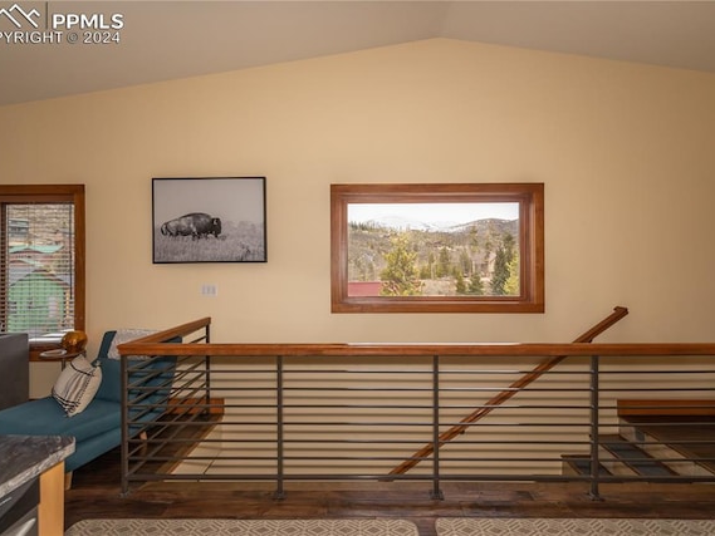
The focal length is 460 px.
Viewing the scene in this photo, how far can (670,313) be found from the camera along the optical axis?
3.77 m

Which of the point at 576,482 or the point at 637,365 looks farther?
the point at 637,365

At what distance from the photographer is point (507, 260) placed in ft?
12.9

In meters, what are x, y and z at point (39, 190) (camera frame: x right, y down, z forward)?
(-2.72, -0.67, 3.99)

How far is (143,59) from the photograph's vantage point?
351 cm

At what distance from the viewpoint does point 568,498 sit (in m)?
2.31

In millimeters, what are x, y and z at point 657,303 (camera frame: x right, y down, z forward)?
(2511, 294, 3775)

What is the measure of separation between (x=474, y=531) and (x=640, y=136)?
3372 millimetres

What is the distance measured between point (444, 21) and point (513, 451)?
3.48 m

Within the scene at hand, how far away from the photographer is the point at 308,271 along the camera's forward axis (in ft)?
12.8

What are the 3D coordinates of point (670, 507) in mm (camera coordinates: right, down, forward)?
(1549, 1187, 2233)

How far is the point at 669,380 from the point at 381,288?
2537 mm

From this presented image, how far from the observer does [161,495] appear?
7.92ft

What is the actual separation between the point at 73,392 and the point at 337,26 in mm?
3081

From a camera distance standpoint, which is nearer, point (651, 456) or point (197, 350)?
point (197, 350)

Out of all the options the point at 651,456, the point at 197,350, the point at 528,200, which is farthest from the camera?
the point at 528,200

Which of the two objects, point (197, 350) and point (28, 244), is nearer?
point (197, 350)

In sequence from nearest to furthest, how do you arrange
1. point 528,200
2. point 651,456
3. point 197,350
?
1. point 197,350
2. point 651,456
3. point 528,200

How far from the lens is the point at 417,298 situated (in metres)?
3.97

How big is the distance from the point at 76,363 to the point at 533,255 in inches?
138

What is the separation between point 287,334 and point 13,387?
2131mm

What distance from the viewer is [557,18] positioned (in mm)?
3234

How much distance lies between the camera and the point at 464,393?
390 centimetres
